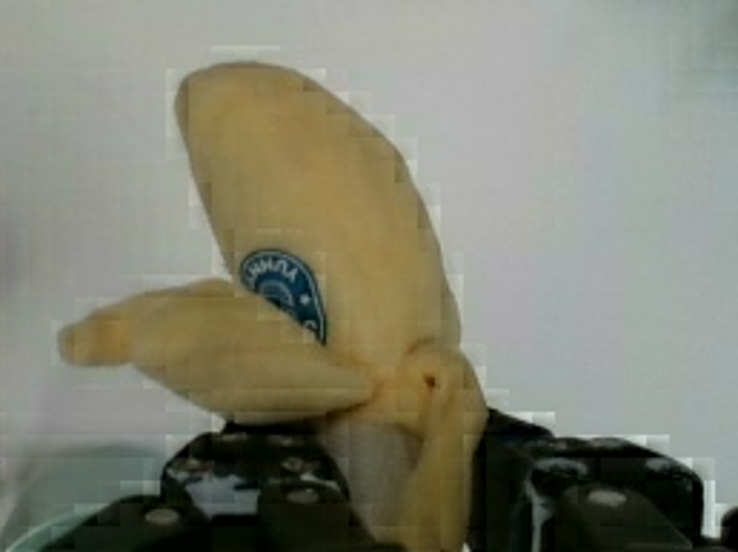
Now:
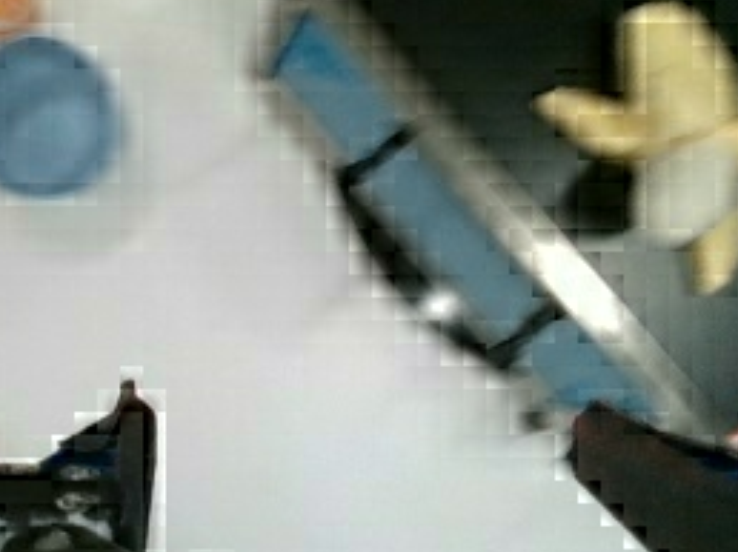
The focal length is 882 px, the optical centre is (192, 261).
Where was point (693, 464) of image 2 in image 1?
on the gripper
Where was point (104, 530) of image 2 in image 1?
on the gripper
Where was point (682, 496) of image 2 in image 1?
on the gripper
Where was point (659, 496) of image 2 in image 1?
on the gripper
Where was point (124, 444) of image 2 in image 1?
on the gripper
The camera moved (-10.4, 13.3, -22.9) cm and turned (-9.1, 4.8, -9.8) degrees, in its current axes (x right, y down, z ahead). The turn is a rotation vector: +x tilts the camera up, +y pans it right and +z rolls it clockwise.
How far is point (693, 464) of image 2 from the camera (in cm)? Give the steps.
Match in image 1: it moves with the camera, so can't triangulate
Depth ≈ 13.5 cm
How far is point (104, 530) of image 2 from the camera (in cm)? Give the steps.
Match in image 1: it moves with the camera, so can't triangulate
Depth ≈ 10.9 cm
